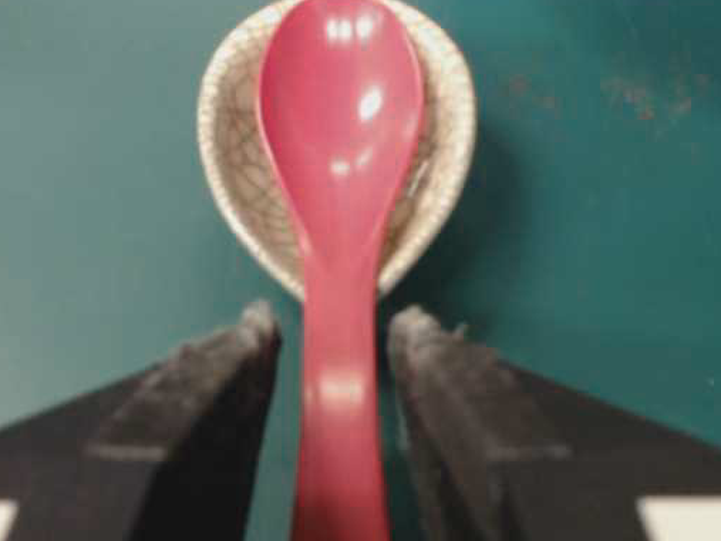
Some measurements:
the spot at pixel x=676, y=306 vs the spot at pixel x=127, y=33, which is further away The farther one is the spot at pixel x=127, y=33.
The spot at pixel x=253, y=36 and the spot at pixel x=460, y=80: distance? That's roughly 54 mm.
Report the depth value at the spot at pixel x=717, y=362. I'd say 212 mm.
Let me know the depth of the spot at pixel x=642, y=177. I'd say 243 mm.
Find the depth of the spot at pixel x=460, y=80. Looks like 220 mm.
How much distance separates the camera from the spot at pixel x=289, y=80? The spot at pixel x=289, y=80 sits about 232 mm away.
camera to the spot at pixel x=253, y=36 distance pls Looks like 232 mm.
